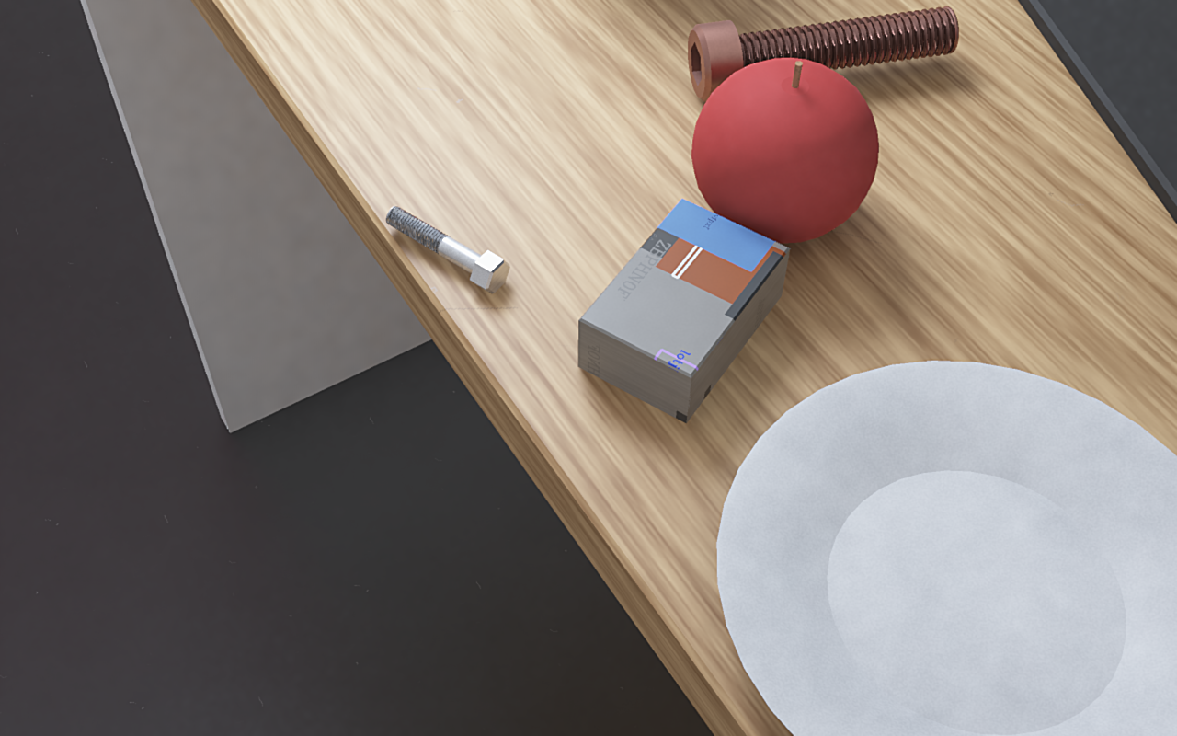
camera depth of the plate at 955,560 ... 44.9 cm
how much farther pixel 697,728 is than pixel 1046,336 ... 59.6 cm
depth of the box at 682,309 ... 48.0 cm
